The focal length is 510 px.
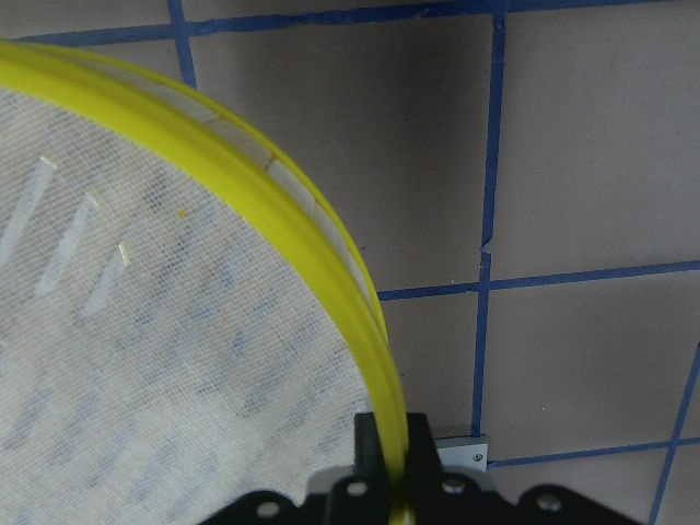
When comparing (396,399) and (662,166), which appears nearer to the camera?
(396,399)

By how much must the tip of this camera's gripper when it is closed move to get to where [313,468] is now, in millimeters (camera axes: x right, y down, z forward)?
(-24, 8, 3)

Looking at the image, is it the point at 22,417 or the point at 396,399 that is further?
the point at 22,417

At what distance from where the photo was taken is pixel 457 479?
115mm

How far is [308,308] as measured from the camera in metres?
0.141

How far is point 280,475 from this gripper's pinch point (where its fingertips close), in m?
0.037

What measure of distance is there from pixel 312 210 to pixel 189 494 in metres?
0.115

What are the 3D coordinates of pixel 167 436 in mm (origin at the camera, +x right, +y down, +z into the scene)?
(-60, 57, 165)

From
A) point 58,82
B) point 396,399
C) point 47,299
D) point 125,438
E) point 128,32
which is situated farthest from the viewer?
point 128,32

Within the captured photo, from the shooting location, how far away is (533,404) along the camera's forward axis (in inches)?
21.71

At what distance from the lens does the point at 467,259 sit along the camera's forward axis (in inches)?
18.46

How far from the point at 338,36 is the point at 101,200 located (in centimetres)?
29.5

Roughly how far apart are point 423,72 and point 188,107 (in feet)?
1.064

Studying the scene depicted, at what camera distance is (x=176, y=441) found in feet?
0.544

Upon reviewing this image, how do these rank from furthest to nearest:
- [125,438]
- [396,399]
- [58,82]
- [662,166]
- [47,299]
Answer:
1. [662,166]
2. [125,438]
3. [47,299]
4. [396,399]
5. [58,82]

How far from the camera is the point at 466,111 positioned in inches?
16.12

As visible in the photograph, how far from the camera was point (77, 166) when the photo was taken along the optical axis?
0.414 feet

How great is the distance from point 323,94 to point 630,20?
0.796ft

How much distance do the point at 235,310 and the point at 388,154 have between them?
30.1 centimetres

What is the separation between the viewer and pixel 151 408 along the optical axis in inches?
6.36

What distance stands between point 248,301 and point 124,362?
4.6 cm

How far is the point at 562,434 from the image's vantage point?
0.574 meters

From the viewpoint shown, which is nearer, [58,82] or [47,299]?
[58,82]

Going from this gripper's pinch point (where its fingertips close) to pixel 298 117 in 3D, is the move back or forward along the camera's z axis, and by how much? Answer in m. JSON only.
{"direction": "forward", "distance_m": 0.242}

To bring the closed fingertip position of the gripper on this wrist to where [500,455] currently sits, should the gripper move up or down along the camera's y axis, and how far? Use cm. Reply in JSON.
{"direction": "down", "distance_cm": 16.3}

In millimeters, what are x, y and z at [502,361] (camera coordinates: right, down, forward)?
(154, 102, 523)

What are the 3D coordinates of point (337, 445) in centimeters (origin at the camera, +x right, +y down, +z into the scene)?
(-0.5, 5.7, 15.9)
